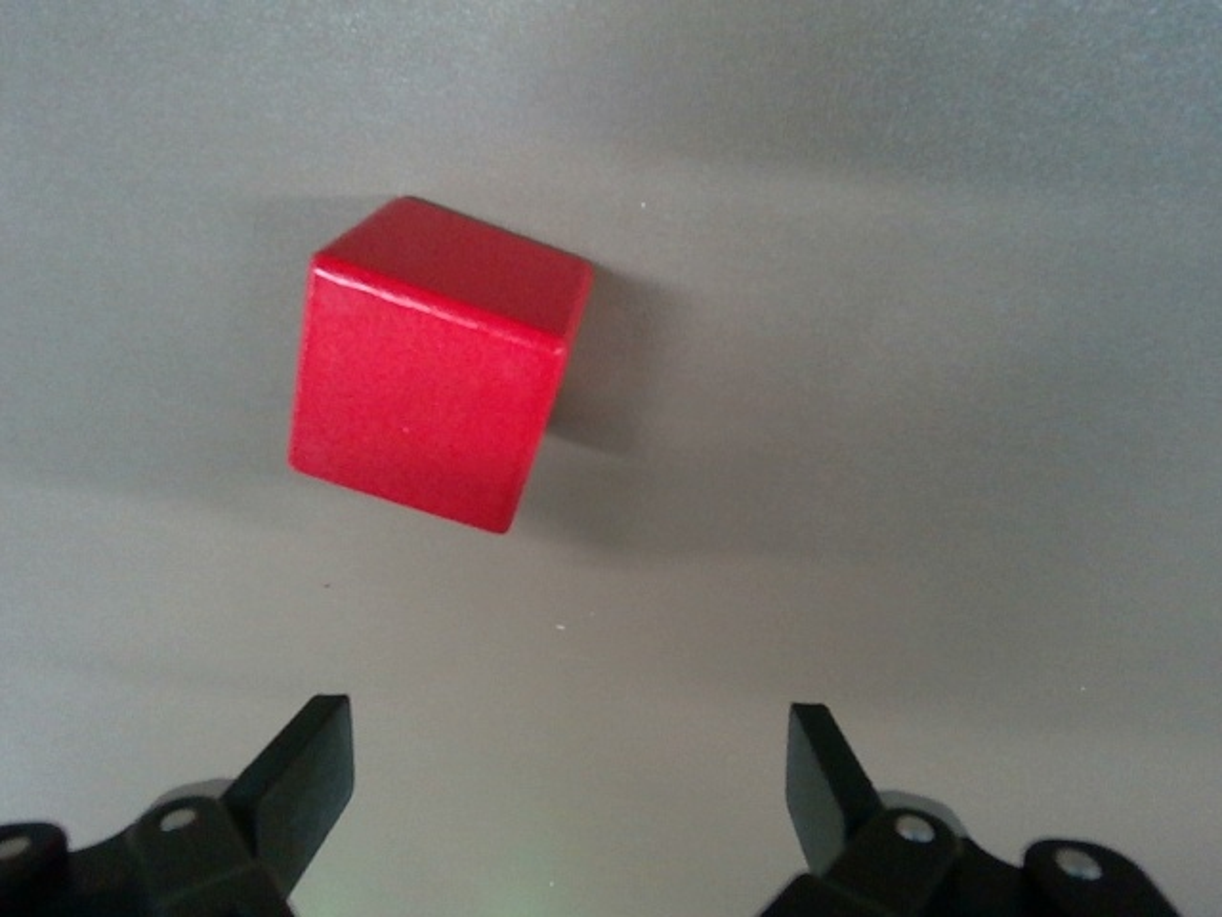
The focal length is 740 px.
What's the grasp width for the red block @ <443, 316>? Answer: Approximately 2.1 in
